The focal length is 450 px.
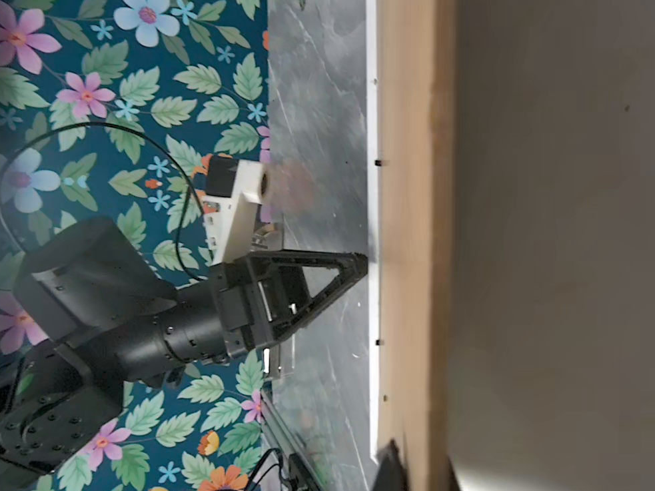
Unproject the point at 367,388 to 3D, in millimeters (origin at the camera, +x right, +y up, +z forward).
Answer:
(43, -129, 439)

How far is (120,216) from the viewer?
0.810m

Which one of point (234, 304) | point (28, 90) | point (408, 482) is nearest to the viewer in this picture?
point (408, 482)

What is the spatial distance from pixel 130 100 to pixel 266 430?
0.582 metres

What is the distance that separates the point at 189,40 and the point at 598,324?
2.658ft

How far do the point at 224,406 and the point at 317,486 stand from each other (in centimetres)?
34.0

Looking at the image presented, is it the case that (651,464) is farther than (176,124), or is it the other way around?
(176,124)

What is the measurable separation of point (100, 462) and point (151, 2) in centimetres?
71.2

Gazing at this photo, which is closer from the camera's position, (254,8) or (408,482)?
(408,482)

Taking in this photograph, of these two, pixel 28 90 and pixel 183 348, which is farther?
pixel 28 90

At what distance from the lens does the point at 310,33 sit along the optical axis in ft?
1.835

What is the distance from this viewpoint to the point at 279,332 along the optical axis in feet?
1.108

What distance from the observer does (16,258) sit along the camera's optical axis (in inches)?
30.39

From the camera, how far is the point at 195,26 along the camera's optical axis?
2.682 ft

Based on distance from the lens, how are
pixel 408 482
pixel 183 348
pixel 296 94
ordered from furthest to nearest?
1. pixel 296 94
2. pixel 183 348
3. pixel 408 482

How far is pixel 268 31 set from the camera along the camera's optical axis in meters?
0.771

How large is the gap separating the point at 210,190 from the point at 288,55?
0.358 metres

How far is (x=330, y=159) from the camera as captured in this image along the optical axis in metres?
0.510

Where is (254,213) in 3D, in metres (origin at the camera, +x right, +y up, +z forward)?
(-0.054, 0.025, 0.377)

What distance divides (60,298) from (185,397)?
562mm

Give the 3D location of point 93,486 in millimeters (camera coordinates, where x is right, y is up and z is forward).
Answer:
(-364, -361, 827)

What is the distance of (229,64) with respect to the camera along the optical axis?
2.755 ft

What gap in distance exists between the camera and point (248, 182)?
370 millimetres
